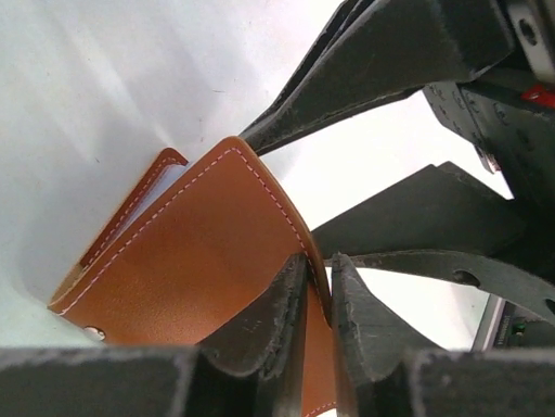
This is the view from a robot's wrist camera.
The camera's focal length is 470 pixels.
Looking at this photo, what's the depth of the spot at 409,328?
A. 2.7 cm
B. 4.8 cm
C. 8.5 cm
C
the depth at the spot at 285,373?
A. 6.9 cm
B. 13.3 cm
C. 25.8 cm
A
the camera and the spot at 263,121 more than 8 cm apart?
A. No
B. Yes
B
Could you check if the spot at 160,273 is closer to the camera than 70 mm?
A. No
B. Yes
A
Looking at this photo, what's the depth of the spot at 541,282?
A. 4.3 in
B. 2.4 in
A
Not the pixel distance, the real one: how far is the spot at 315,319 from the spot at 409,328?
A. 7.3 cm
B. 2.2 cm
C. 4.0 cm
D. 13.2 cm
A
